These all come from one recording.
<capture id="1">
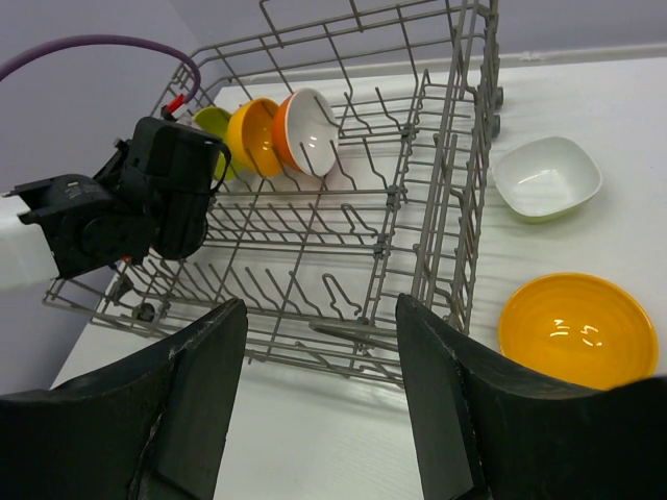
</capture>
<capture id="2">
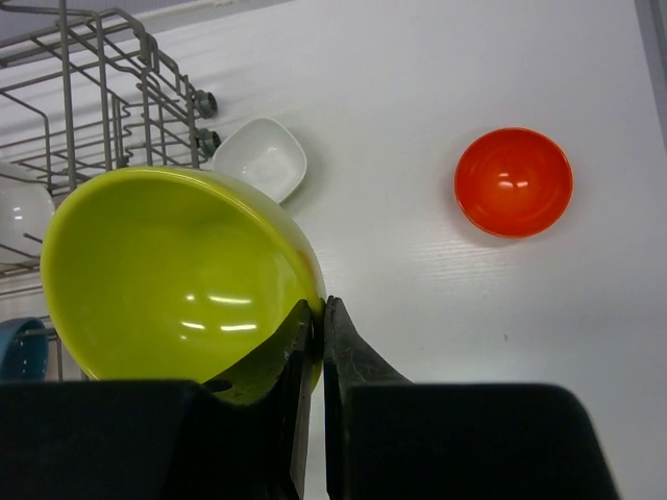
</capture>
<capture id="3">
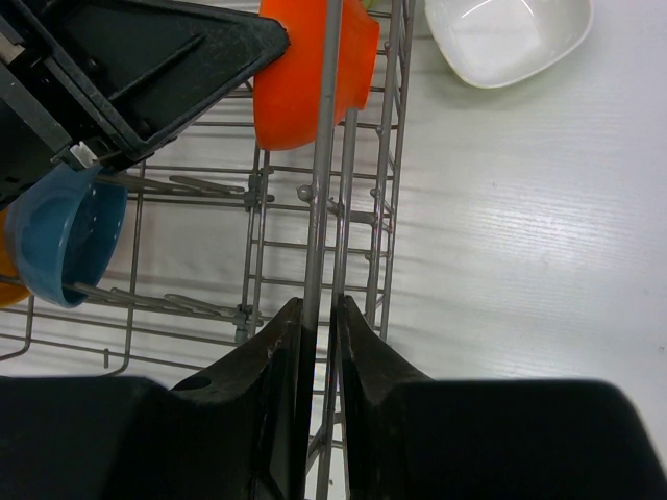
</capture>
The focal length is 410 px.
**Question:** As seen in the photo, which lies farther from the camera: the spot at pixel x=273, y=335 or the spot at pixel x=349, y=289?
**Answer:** Between the spot at pixel x=273, y=335 and the spot at pixel x=349, y=289, the one lying at greater depth is the spot at pixel x=349, y=289.

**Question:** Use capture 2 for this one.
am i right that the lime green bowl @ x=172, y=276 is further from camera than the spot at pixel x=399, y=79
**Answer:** no

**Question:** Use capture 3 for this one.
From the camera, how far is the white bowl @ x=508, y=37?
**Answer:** The distance from the camera to the white bowl @ x=508, y=37 is 321 mm.

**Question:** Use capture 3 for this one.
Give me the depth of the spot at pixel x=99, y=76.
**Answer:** The range from the camera to the spot at pixel x=99, y=76 is 168 mm.

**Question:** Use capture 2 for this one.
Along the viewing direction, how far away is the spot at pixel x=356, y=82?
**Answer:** The estimated depth of the spot at pixel x=356, y=82 from the camera is 502 mm.

